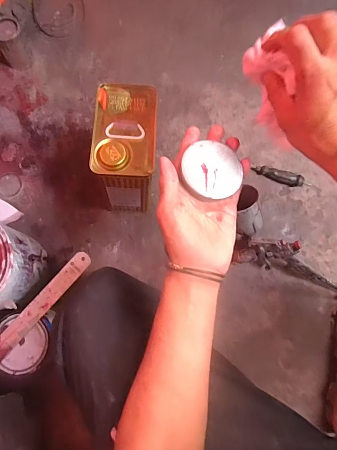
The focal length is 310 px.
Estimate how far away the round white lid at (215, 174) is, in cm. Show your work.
Endpoints: (179, 170), (243, 170)
Real size ≈ 7.6 cm
Apparent size = 243 - 179 = 64 px
Depth = focal length · real size / apparent size = 310 · 7.6 / 64 = 36.8 cm
